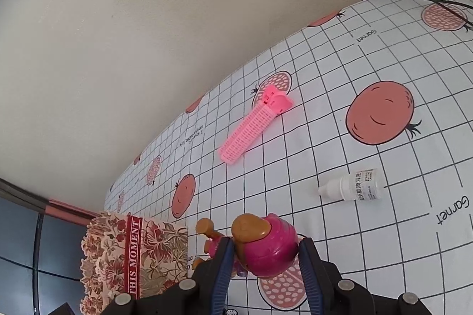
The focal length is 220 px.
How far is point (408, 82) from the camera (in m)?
0.154
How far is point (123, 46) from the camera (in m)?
0.311
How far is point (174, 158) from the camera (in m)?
0.388
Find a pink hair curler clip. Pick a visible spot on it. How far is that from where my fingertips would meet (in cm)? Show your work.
Where the fingertips would meet: at (265, 246), depth ≈ 12.9 cm
Pink hair curler clip: at (274, 102), depth ≈ 22.5 cm
Forward = object depth − fingertip depth = 22.5 − 12.9 = 9.6 cm
Right of the fingertips ≈ 1.0 cm
Down from the fingertips ≈ -12.7 cm
Distance = √(forward² + right² + down²) = √(9.6² + 1.0² + (-12.7)²) = 16.0 cm
